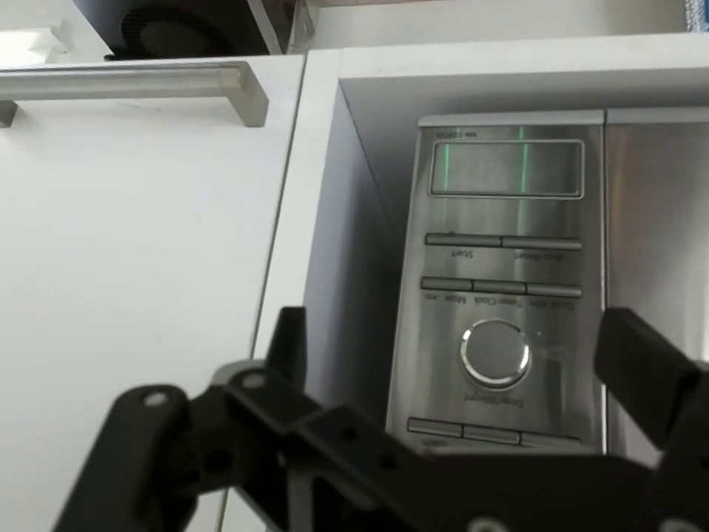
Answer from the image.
Find the distance between the spot at [615, 221] and the camera. ~24.2 cm
Of the spot at [694, 137] and the spot at [272, 94], which sits deeper in the scene? the spot at [272, 94]
please estimate depth for the spot at [324, 241] ~27.4 cm
What is the depth value of the spot at [261, 94]? ~27.2 cm
I want to know how far the spot at [610, 70] is from the camera. ~25.1 cm
So how far is the spot at [615, 221] from the spot at [694, 137]? ~5.4 cm
Distance of the spot at [582, 55] from the lens? ~25.5 cm
